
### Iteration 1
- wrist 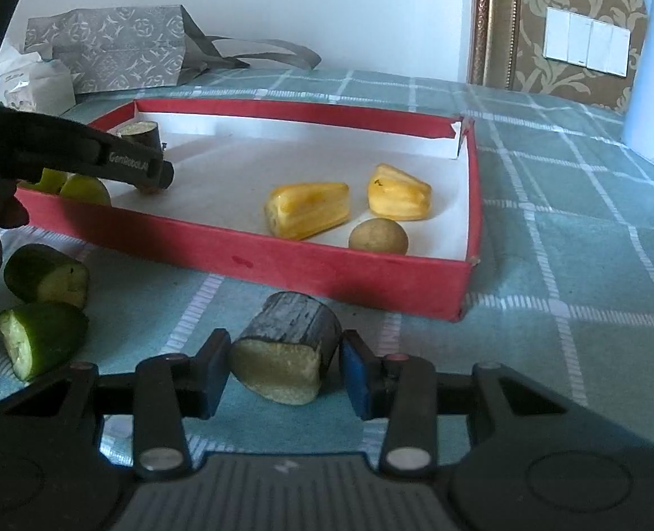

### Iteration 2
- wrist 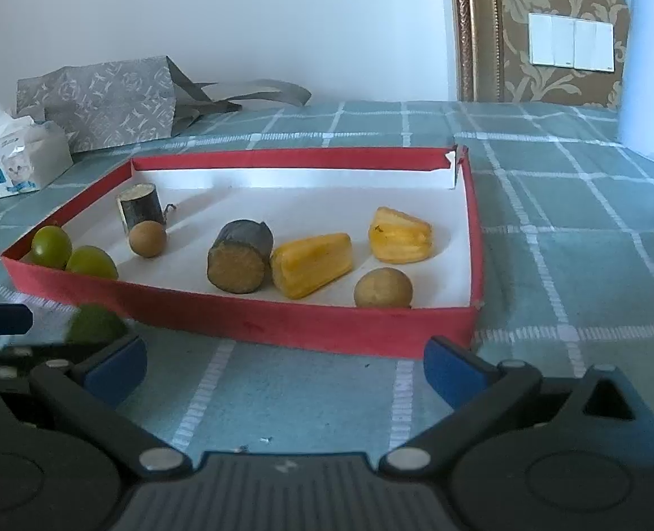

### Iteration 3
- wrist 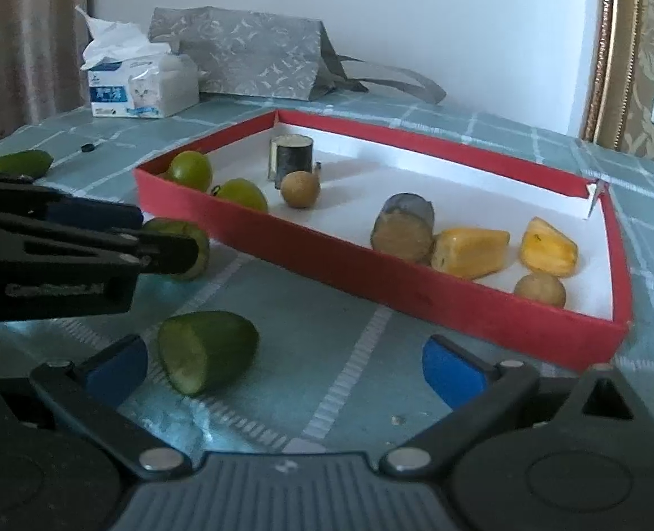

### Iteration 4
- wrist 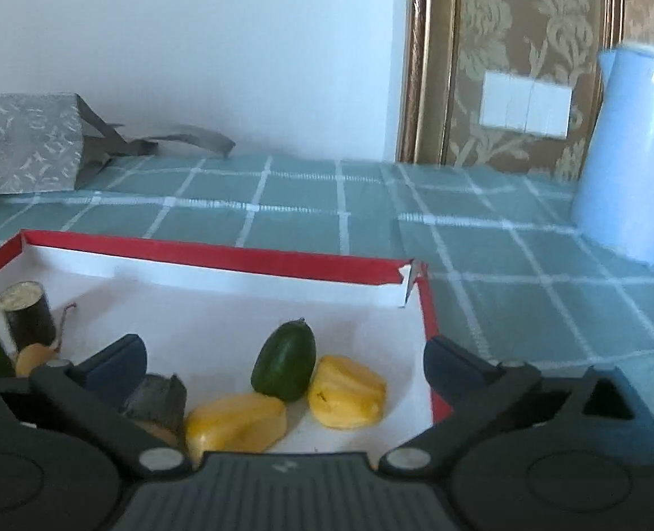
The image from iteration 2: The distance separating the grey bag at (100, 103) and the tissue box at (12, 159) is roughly 15.7 centimeters.
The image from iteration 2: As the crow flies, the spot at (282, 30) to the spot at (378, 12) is 18.8 centimeters.
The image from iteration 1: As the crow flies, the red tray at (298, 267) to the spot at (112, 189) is 18.3 centimeters.
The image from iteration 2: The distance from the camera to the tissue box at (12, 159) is 41.9 centimeters.
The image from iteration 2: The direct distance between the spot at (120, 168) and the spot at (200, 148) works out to 14.3 centimeters.
